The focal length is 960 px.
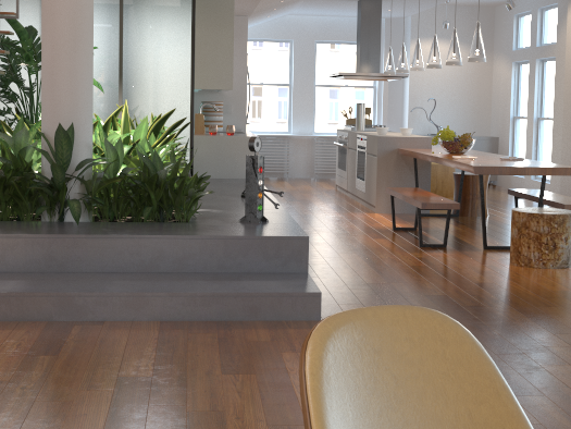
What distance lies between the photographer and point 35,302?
5.02 meters

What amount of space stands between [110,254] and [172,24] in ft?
17.3

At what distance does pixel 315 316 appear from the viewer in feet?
17.0

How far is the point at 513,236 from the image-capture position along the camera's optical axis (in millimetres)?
7148

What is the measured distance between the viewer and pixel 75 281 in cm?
533

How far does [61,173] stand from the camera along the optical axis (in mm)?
5988

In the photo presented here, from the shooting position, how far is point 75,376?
4.05m

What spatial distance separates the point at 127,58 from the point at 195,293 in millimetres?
5821

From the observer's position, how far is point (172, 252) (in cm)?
565

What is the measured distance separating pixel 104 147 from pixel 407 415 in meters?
4.75

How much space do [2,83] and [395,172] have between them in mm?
4132

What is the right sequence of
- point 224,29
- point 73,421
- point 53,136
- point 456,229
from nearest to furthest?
point 73,421, point 53,136, point 456,229, point 224,29

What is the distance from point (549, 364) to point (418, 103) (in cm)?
1060

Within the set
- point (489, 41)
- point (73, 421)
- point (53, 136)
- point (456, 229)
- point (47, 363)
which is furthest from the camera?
point (489, 41)

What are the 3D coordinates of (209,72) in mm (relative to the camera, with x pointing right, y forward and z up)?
(-778, 9832, 1453)

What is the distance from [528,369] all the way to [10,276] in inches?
114

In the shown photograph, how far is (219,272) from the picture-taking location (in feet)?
18.7

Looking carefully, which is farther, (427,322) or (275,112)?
(275,112)

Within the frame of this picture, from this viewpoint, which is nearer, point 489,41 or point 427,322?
point 427,322

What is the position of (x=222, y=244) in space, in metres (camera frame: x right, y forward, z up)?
(-0.37, 5.68, -0.17)

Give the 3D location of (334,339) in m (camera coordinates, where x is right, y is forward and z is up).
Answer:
(0.09, 1.86, -0.24)

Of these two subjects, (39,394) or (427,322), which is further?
(39,394)

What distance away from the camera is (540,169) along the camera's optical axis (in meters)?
7.49
